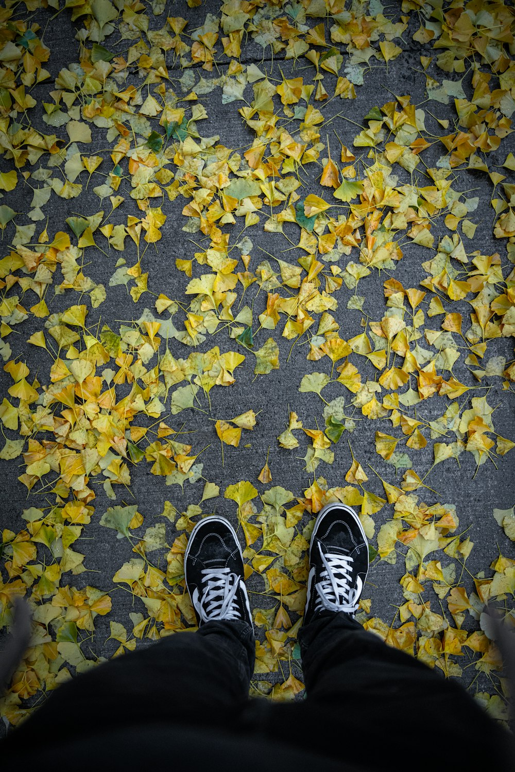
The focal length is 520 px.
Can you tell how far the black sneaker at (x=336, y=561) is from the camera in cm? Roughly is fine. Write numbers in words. Ninety-one centimetres
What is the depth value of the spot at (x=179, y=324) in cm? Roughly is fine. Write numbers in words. Ninety-five centimetres
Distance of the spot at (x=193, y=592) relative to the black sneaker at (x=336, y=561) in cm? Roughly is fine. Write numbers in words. Twenty-six centimetres
